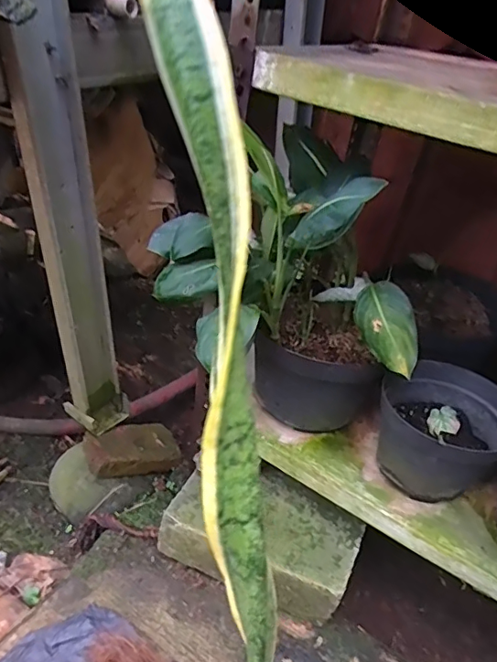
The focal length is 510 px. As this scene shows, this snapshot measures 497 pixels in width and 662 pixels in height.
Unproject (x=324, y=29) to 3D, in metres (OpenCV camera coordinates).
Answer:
(0.133, -0.529, 0.991)

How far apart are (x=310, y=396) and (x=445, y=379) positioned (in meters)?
0.189

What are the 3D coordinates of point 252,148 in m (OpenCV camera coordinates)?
(0.002, -0.175, 0.529)

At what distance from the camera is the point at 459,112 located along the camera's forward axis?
17.47 inches

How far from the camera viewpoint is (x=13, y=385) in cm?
111.8

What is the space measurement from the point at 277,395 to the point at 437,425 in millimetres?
253

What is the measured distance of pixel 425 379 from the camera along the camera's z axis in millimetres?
735

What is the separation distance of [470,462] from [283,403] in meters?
0.271

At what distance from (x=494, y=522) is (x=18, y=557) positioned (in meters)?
0.705

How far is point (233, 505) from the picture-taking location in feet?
0.753

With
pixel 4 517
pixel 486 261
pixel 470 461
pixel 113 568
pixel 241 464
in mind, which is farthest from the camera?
pixel 486 261

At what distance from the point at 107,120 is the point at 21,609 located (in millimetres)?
899

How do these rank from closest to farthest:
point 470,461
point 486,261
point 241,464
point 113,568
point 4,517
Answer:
1. point 241,464
2. point 470,461
3. point 113,568
4. point 4,517
5. point 486,261

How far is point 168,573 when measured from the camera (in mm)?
689

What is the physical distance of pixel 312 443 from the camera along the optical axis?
2.475 feet

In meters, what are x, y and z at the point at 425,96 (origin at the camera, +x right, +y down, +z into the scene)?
(0.144, -0.188, 0.453)

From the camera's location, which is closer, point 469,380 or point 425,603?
point 469,380

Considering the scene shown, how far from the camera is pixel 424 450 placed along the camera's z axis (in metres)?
0.604

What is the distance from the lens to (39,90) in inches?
23.65

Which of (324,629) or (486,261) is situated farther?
(486,261)

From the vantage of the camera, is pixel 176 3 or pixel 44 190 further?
pixel 44 190

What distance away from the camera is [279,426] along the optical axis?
773 millimetres

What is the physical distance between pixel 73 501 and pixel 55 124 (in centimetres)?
56.9
